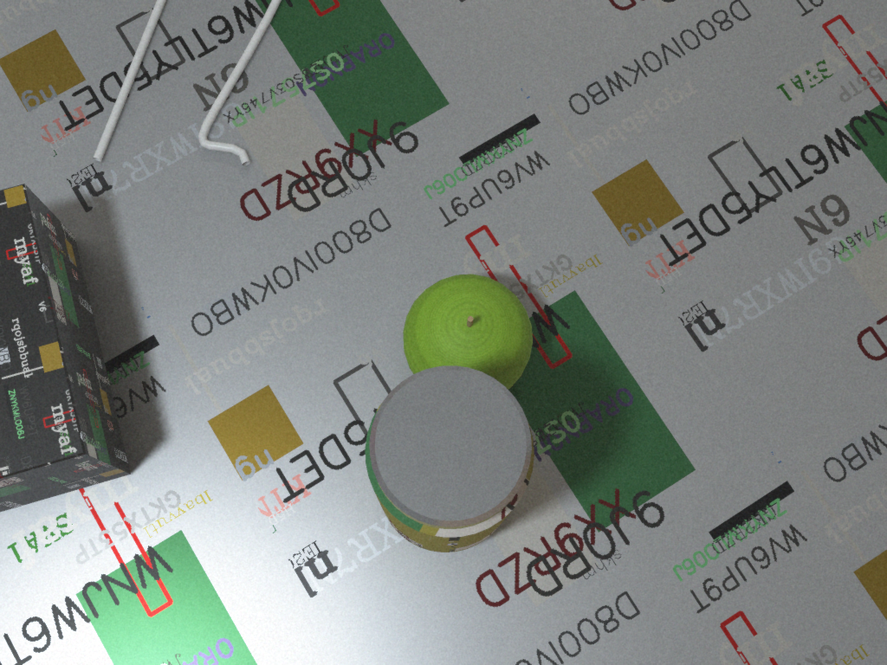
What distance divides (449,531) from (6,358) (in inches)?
8.02

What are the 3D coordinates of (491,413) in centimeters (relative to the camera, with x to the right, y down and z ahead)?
(1.7, 2.9, 41.1)

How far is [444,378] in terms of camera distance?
0.413 metres

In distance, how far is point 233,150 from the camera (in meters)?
0.578

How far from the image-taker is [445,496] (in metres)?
0.404

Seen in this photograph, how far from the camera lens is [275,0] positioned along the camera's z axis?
59.8cm

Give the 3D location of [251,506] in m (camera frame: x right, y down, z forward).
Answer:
(-0.090, 0.081, 0.541)

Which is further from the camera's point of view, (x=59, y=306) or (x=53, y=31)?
(x=53, y=31)

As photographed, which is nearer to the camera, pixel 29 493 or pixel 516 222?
pixel 29 493

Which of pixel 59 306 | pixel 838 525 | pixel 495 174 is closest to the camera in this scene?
pixel 59 306

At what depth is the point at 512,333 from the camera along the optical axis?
51.1 centimetres

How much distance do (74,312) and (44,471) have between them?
80 millimetres

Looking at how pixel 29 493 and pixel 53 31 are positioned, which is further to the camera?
pixel 53 31

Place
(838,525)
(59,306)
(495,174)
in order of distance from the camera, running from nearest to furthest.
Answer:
(59,306), (838,525), (495,174)

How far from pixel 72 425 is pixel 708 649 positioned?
299 millimetres

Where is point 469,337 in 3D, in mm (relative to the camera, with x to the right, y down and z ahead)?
(11, 2, 505)

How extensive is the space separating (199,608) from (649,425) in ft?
0.744

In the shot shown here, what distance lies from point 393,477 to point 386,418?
0.021m

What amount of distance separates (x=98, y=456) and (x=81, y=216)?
142 millimetres

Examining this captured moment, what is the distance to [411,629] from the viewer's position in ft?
1.736

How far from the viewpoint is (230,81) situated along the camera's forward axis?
58.7 cm

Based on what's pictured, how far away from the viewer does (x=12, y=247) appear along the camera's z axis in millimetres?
492

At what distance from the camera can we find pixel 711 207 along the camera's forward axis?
0.579 metres
